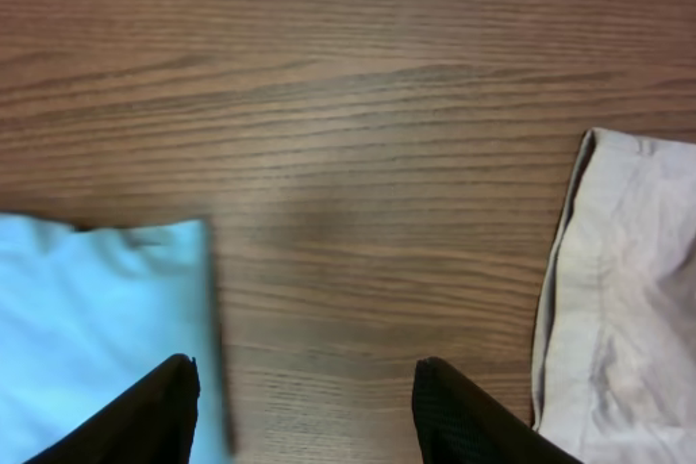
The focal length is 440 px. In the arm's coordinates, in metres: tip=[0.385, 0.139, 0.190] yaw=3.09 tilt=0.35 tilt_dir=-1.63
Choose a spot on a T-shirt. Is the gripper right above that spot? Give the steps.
T-shirt: at (53, 330)
Spot straight below the gripper: (304, 249)
Error right in the image ~ -0.160 m
Error up in the image ~ -0.050 m
Image right, in the arm's axes = (cos(yaw), sin(yaw)) = (cos(3.09), sin(3.09)) = (-0.999, 0.052)
Image up, in the arm's axes = (-sin(yaw), cos(yaw)) = (-0.052, -0.999)
Move = error right * image right + error up * image up = -0.160 * (-0.999, 0.052) + (-0.050) * (-0.052, -0.999) = (0.162, 0.042) m
Goal = tip + move = (0.385, 0.139) + (0.162, 0.042) = (0.547, 0.181) m
Length of the move = sqrt(0.162**2 + 0.042**2) = 0.167 m
Lined up (within 0.02 m)? 0.167 >= 0.02, so no
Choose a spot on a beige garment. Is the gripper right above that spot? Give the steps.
Beige garment: at (646, 288)
Spot straight below the gripper: (304, 249)
Error right in the image ~ 0.218 m
Error up in the image ~ -0.022 m
Image right, in the arm's axes = (cos(yaw), sin(yaw)) = (cos(3.09), sin(3.09)) = (-0.999, 0.052)
Image up, in the arm's axes = (-sin(yaw), cos(yaw)) = (-0.052, -0.999)
Move = error right * image right + error up * image up = 0.218 * (-0.999, 0.052) + (-0.022) * (-0.052, -0.999) = (-0.217, 0.033) m
Goal = tip + move = (0.385, 0.139) + (-0.217, 0.033) = (0.168, 0.172) m
Length of the move = sqrt((-0.217)**2 + 0.033**2) = 0.219 m
Lined up (within 0.02 m)? 0.219 >= 0.02, so no
